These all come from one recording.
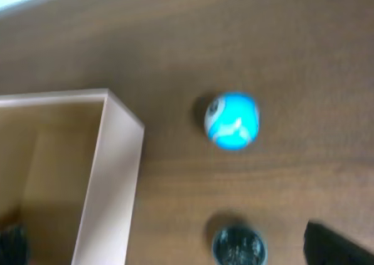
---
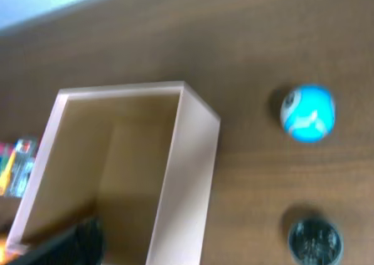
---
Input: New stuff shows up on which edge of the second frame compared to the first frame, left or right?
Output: left
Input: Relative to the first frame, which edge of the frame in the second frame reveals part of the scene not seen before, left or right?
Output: left
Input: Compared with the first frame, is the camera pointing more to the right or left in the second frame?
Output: left
